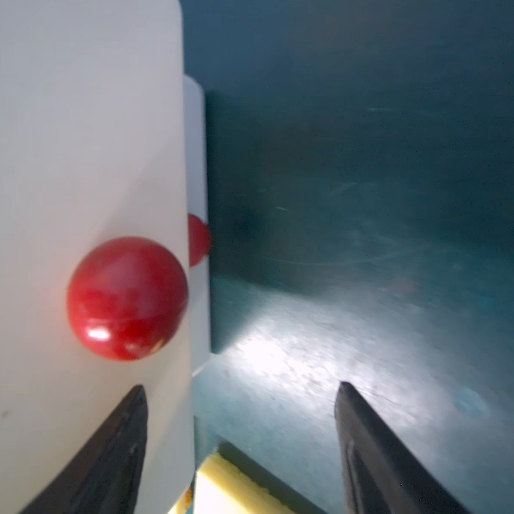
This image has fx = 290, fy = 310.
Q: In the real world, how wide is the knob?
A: Best guess: 3.8 centimeters.
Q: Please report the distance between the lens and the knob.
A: 9.2 centimeters or so.
